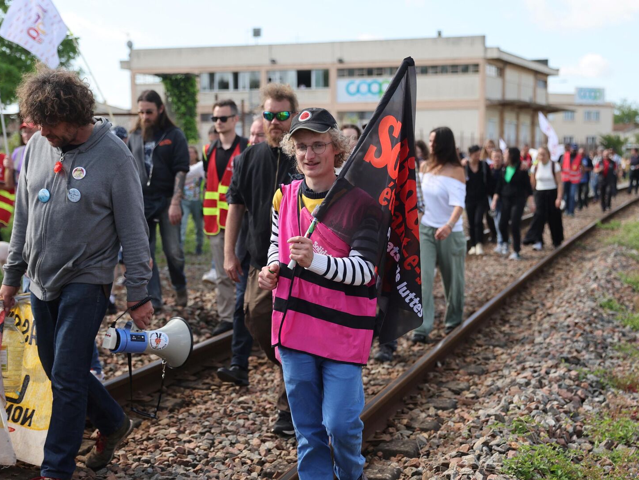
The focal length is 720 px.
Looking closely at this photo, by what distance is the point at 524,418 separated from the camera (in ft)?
15.5

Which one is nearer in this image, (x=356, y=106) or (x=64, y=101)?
(x=64, y=101)

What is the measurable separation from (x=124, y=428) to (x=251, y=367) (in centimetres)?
236

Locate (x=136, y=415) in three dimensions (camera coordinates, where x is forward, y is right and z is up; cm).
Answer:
(538, -135, -130)

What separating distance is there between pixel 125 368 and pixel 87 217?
9.95 ft

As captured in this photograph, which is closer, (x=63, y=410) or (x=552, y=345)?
(x=63, y=410)

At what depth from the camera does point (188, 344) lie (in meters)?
4.19

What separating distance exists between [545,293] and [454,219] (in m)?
3.98

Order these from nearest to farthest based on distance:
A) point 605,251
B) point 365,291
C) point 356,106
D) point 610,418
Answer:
1. point 365,291
2. point 610,418
3. point 605,251
4. point 356,106

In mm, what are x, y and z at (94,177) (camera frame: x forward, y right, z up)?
(3678, -1135, 315)

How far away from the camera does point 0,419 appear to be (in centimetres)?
415

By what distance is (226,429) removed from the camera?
5.13 m

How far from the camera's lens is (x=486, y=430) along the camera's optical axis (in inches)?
185

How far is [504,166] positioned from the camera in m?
15.0

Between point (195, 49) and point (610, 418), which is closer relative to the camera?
point (610, 418)

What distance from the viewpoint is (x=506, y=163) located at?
14.3 metres

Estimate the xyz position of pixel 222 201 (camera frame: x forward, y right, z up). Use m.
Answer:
(7.55, -1.01, 0.40)

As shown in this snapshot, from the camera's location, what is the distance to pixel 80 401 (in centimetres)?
380

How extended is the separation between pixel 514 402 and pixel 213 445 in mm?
2173

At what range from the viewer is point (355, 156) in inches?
128

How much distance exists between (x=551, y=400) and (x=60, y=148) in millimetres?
3764

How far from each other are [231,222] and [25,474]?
208 cm

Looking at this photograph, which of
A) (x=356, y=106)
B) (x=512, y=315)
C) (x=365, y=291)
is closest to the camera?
(x=365, y=291)
